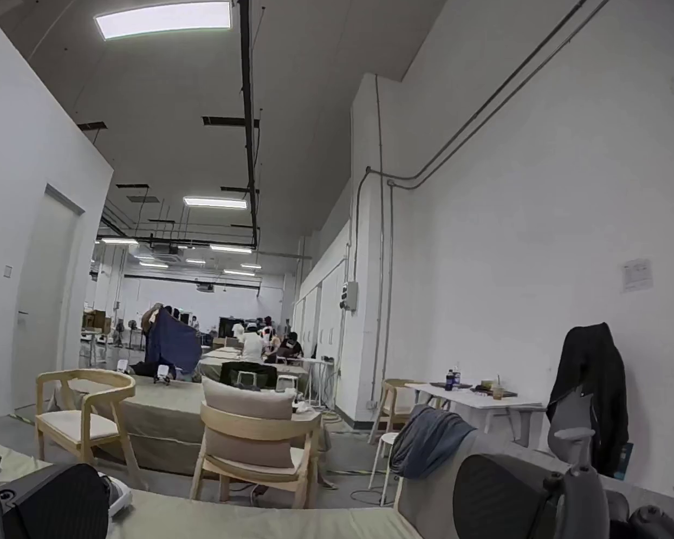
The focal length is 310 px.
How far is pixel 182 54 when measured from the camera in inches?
150.21

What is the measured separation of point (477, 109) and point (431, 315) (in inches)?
90.43

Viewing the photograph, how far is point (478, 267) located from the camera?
271.6 centimetres

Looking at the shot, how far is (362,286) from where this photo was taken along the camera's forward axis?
3.985 meters

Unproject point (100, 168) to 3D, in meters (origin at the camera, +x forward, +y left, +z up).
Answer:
(3.015, 2.903, 1.422)

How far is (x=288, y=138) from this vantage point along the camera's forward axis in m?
6.504

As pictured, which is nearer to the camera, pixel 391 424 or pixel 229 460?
pixel 229 460

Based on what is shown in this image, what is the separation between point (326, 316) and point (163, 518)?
5.260 metres

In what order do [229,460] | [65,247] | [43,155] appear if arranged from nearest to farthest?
1. [229,460]
2. [43,155]
3. [65,247]

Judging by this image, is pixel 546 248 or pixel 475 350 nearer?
pixel 546 248

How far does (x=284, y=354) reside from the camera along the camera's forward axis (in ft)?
22.590

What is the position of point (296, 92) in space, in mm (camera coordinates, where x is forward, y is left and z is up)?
(5141, 617, 3286)

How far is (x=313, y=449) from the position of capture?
1294mm

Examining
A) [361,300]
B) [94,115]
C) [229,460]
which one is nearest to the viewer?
[229,460]

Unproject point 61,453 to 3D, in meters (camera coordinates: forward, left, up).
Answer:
(1.275, 1.905, -1.268)

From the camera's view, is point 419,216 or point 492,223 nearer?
point 492,223

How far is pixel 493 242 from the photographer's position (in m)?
2.536

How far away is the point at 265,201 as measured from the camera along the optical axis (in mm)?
8693

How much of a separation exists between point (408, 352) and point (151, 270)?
6715mm

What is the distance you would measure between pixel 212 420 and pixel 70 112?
7.238 meters

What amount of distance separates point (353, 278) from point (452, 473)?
3.820 m

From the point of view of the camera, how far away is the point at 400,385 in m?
2.849

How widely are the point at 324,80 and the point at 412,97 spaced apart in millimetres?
1555
